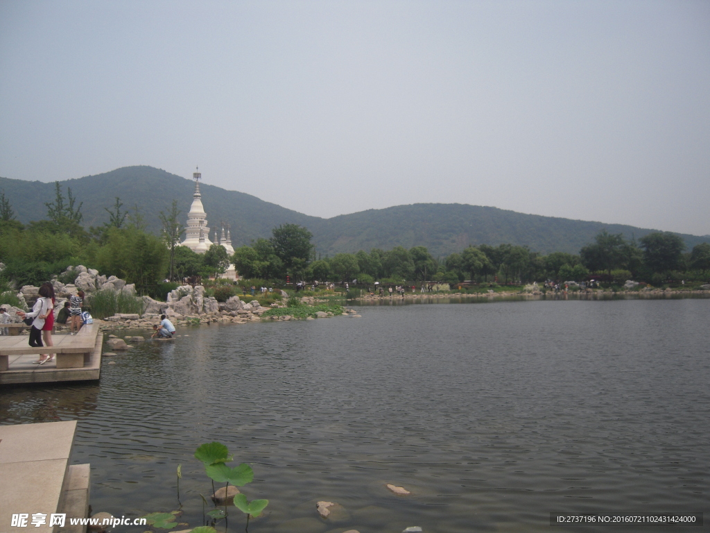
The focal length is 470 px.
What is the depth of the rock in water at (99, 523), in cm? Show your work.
Endpoints: (87, 525), (110, 525)
True span ~ 24.7 cm
Span in the image = 110 - 87 = 23 px
Distance = focal length * true span / span in the image = 470 * 24.7 / 23 = 504.7 cm
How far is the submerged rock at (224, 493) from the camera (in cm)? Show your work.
Endpoints: (214, 492), (240, 492)
True span ~ 32.3 cm
Span in the image = 240 - 214 = 26 px
Distance = focal length * true span / span in the image = 470 * 32.3 / 26 = 583.9 cm
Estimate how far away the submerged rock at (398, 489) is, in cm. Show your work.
Endpoints: (386, 486), (410, 492)
True span ~ 32.8 cm
Span in the image = sqrt((410 - 386)**2 + (492 - 486)**2) = 25 px
Distance = focal length * true span / span in the image = 470 * 32.8 / 25 = 616.6 cm
